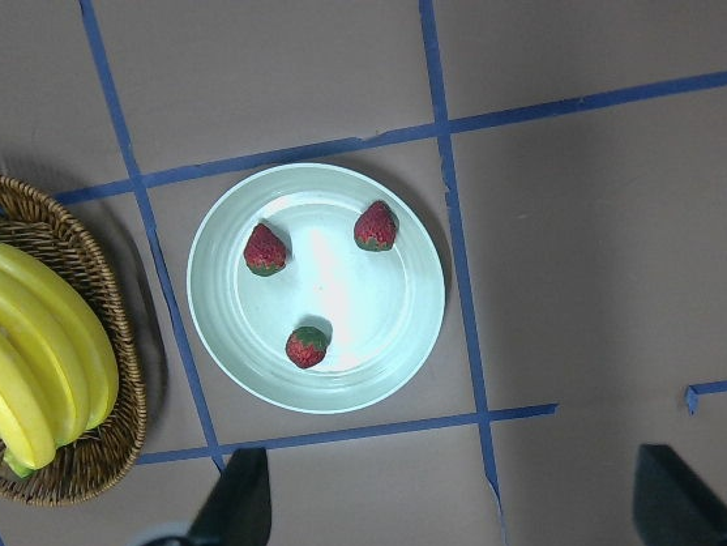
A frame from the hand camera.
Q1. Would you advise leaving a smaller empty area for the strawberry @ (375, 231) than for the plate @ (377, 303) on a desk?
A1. yes

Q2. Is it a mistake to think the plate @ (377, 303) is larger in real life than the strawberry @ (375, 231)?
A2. no

